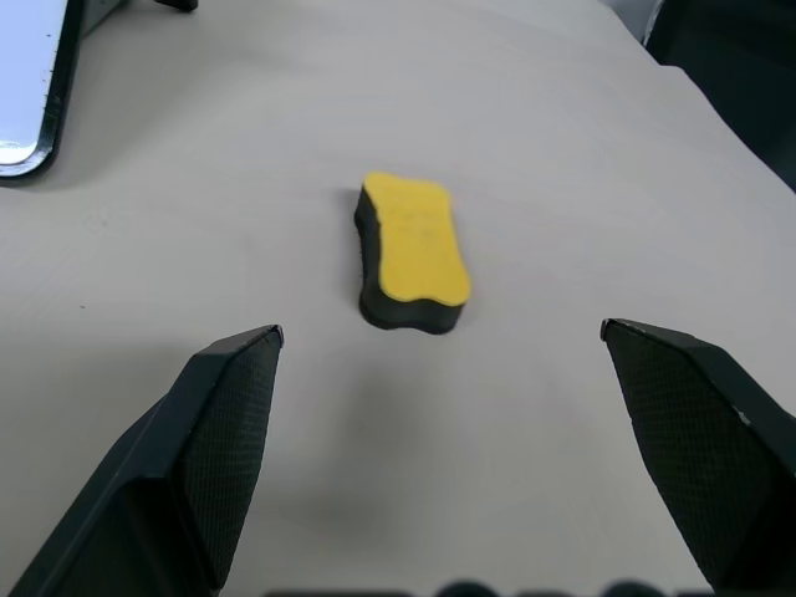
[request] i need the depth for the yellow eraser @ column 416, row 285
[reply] ~15.8 cm
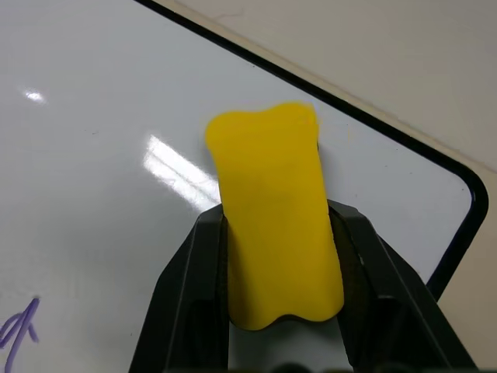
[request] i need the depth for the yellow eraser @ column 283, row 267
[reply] ~8.3 cm
